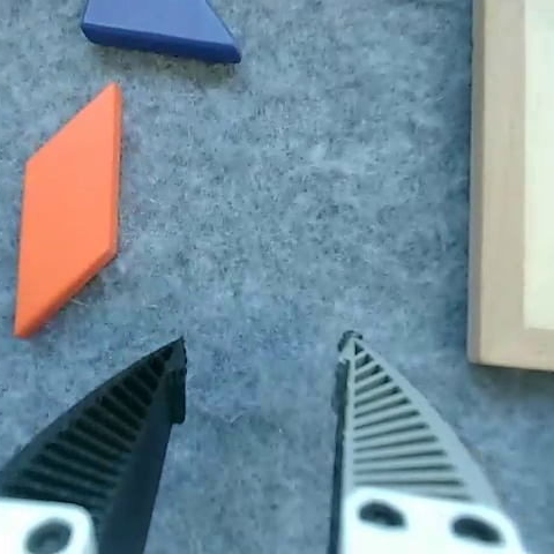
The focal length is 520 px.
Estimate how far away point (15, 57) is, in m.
0.16
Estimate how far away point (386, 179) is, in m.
0.14
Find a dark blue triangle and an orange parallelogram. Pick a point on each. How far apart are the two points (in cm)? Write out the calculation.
Dark blue triangle: at (162, 25), depth ≈ 14.4 cm
Orange parallelogram: at (69, 208), depth ≈ 14.0 cm
Offset in the image plane ≈ 5.6 cm
Depth offset = 14.4 − 14.0 = 0.4 cm
Total distance = √(offset in the image plane² + depth offset²) = √(5.6² + 0.4²) = 5.6 cm
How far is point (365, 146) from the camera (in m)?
0.14
